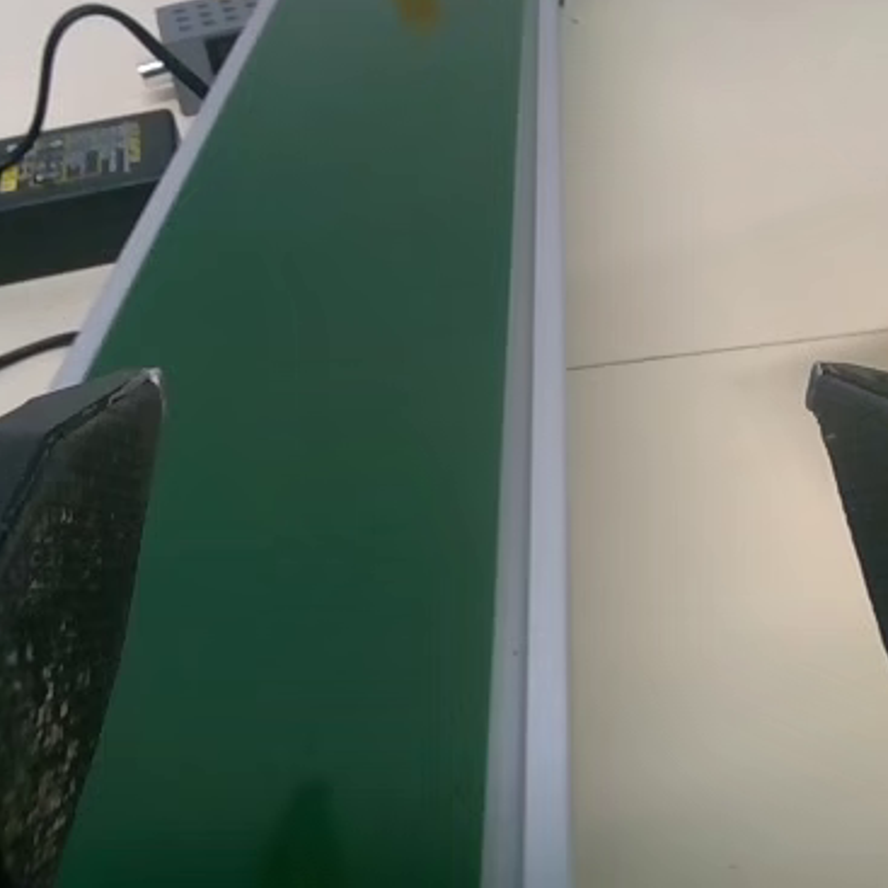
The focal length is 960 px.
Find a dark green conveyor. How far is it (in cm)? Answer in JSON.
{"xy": [339, 712], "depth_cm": 12.6}
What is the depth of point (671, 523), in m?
0.229
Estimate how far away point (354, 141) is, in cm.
24.0
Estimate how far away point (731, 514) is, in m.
0.230
